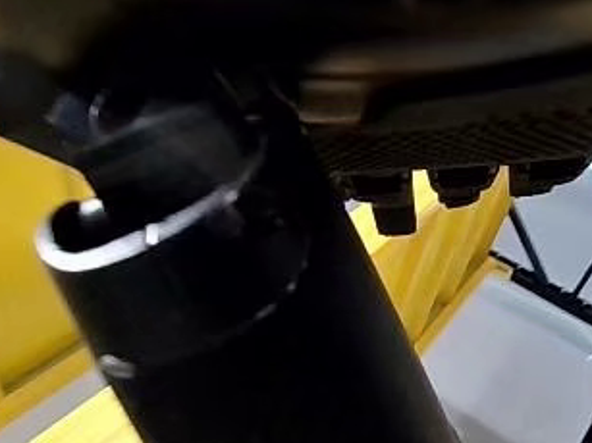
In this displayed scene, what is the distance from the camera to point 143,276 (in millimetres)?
57

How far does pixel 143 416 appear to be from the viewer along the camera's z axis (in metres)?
0.061

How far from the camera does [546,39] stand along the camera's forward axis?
0.055m

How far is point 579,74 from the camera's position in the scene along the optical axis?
57mm

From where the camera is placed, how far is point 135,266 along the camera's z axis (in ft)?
0.188

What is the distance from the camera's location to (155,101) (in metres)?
0.060

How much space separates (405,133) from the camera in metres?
0.069

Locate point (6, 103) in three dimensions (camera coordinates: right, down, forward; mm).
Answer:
(-28, -11, 66)

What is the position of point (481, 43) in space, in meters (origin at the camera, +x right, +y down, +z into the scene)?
(0.017, -0.017, 0.055)

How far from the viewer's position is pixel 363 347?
62 mm

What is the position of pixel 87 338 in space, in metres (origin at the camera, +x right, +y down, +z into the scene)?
(-0.021, 0.012, 0.062)

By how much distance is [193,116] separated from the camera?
0.058 meters
